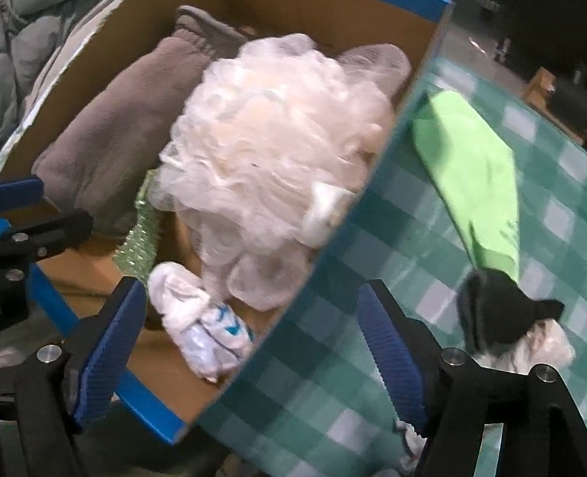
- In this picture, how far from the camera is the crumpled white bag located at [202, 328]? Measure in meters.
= 0.230
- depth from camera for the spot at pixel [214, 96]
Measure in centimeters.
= 17.6
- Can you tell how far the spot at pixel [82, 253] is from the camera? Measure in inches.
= 11.5
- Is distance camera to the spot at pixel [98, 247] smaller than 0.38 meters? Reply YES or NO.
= YES.
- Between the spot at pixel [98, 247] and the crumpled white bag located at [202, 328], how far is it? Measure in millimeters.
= 145
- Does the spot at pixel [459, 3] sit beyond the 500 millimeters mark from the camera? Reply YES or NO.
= YES.
